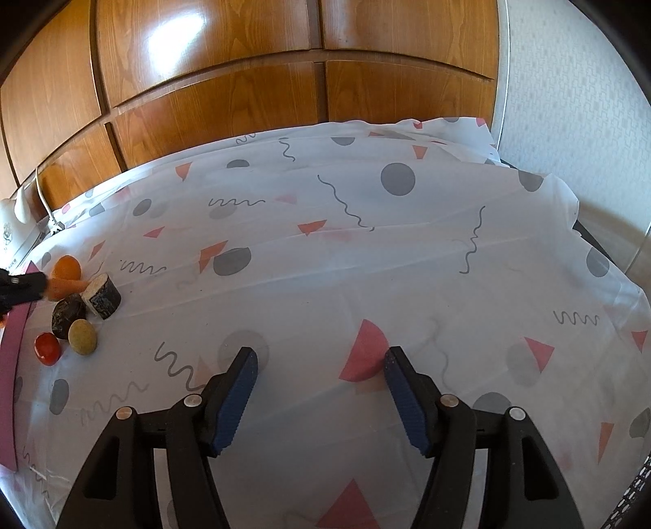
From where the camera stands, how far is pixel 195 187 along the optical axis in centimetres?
26.7

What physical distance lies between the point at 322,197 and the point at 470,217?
0.139 meters

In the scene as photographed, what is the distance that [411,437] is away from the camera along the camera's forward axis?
71 millimetres

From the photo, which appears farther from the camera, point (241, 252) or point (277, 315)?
point (241, 252)

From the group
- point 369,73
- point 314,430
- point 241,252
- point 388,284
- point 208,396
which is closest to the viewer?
point 208,396

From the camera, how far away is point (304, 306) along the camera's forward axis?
0.147m

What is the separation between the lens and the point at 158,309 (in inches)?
5.98

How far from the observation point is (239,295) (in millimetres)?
156

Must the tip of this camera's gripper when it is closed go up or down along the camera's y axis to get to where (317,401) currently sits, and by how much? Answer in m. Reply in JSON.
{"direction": "down", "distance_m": 0.018}

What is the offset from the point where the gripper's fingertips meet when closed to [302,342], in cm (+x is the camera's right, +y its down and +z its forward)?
(-1.0, -0.5, 0.3)

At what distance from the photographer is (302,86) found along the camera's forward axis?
0.314 meters

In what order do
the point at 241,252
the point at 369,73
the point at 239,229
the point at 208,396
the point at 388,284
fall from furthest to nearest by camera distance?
the point at 369,73 → the point at 239,229 → the point at 241,252 → the point at 388,284 → the point at 208,396

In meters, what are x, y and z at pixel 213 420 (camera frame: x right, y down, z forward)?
(-0.034, 0.044, 0.066)

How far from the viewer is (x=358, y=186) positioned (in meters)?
0.216

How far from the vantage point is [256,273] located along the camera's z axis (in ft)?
0.551

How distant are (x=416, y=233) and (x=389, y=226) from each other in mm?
23

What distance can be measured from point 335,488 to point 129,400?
0.123 m

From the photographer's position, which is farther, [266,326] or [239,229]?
[239,229]

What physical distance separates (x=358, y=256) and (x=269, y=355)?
0.297ft

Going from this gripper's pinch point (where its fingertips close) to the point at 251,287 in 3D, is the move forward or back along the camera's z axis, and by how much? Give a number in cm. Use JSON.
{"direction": "forward", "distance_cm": 3.0}

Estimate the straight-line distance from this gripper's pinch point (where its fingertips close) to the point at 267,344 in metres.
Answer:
0.030

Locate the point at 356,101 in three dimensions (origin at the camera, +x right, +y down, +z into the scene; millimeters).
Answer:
(62, -312, 344)

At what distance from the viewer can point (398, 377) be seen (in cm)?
9.6

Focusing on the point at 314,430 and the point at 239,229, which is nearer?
the point at 314,430

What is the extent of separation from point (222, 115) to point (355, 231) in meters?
0.332

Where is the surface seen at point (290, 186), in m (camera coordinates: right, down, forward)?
(-0.030, -0.100, 0.243)

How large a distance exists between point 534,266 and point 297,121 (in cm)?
39.9
